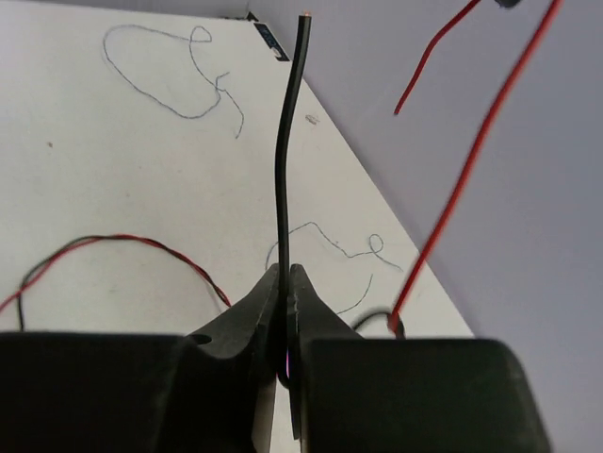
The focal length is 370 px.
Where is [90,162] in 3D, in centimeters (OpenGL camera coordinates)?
(-26.3, 8.6, -45.6)

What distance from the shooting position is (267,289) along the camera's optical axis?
11.2cm

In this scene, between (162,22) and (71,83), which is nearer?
(71,83)

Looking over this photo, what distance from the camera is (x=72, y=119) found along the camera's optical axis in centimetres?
47.1

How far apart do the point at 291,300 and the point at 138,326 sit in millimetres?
348

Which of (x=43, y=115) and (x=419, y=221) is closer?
(x=43, y=115)

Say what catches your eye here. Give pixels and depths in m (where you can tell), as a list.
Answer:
- twisted red-and-black stretch (123, 237): 0.432 m
- black cable (282, 161)
- red cable (471, 160)

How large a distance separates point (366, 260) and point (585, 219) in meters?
0.305

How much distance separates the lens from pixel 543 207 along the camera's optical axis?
0.524 m

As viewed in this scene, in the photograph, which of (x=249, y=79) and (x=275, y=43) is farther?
(x=275, y=43)

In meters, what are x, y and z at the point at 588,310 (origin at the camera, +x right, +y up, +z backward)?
(0.408, -0.112, -0.519)

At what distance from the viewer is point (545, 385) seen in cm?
59.5

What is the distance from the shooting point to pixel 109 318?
0.385 meters

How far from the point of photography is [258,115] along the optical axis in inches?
25.48

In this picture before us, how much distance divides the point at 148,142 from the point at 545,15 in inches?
21.39

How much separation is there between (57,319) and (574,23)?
670 millimetres

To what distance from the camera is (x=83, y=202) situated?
1.404 ft

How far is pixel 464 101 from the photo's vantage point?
1.840 feet
